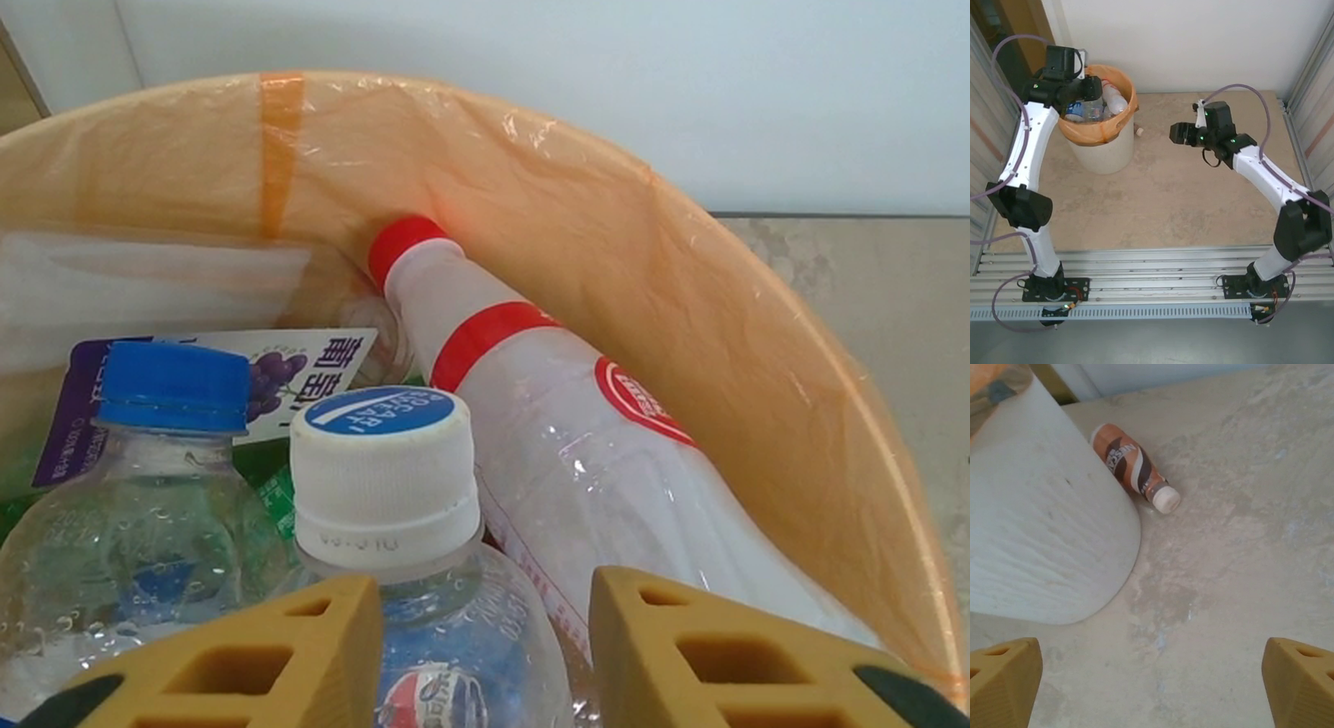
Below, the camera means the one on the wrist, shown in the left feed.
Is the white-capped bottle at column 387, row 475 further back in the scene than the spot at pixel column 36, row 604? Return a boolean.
False
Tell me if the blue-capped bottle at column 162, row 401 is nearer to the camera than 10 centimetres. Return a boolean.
False
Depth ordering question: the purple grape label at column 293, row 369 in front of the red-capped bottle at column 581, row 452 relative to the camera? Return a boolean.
False
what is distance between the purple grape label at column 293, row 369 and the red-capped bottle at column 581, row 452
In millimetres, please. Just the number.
100
